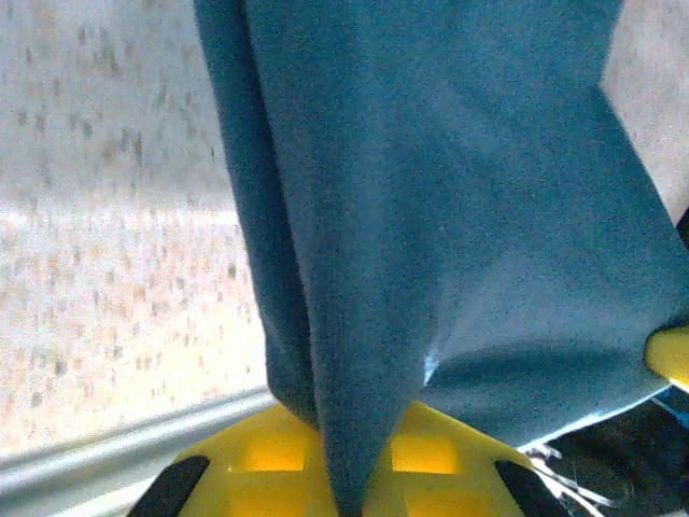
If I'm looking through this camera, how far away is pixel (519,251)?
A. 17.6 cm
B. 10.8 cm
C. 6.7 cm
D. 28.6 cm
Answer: A. 17.6 cm
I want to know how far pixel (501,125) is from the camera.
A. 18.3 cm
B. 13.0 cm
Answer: A. 18.3 cm
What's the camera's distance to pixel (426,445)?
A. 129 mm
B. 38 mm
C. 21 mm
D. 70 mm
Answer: D. 70 mm
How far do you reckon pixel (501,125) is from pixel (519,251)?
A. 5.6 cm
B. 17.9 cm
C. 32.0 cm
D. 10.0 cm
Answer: A. 5.6 cm
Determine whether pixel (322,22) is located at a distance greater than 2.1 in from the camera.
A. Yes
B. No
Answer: A. Yes
